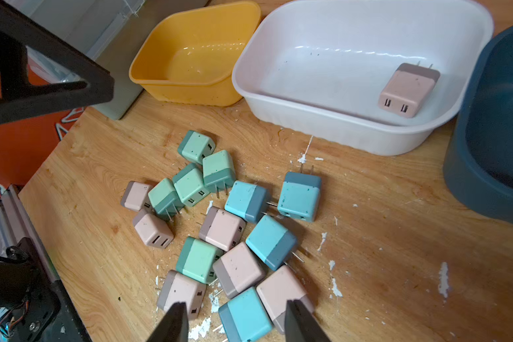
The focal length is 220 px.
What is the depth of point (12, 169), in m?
0.564
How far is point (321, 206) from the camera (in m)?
0.260
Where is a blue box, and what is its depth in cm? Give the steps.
Position in the image: (246, 321)
Opposite edges: (224, 329), (264, 310)
Apparent size = √((264 − 224)² + (329 − 310)²) = 44 px
Actual size ≈ 4.5 cm
Depth = focal length × actual size / apparent size = 220 × 4.5 / 44 = 22.5 cm
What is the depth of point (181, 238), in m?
0.316
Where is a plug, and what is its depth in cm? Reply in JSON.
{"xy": [407, 90], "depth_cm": 24.5}
